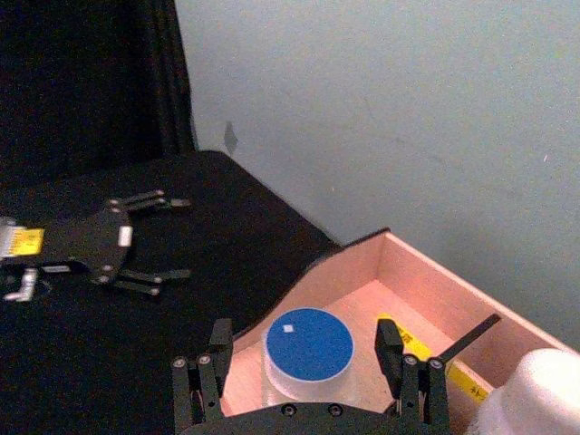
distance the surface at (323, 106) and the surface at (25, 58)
about 62 centimeters
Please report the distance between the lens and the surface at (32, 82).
about 71 centimeters
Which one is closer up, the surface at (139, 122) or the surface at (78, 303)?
the surface at (78, 303)
